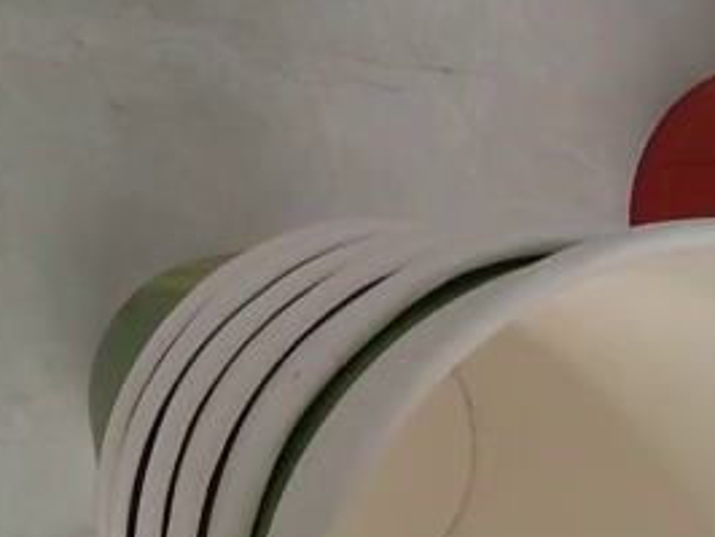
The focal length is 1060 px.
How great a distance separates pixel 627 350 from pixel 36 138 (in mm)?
162

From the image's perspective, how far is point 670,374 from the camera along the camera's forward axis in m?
0.149

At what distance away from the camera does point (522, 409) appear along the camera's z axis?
0.586 feet

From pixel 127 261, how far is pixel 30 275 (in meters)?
0.024

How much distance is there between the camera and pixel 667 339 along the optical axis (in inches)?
5.63

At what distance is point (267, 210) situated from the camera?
27.8 cm

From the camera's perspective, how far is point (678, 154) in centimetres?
30.6

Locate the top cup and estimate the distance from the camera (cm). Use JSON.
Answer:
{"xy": [689, 519], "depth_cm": 15.3}

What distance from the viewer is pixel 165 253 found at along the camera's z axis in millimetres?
269

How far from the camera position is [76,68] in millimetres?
258

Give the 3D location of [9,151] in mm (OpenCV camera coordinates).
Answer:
(-85, -29, 253)

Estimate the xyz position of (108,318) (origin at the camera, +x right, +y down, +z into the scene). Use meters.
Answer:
(-0.063, 0.013, 0.265)

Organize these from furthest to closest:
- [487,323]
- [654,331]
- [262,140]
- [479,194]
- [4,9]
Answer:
[479,194] > [262,140] > [4,9] > [654,331] > [487,323]

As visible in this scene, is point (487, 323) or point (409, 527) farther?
point (409, 527)

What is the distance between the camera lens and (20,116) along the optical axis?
25.3 centimetres

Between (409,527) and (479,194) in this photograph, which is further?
(479,194)

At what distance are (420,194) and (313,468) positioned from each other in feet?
0.697
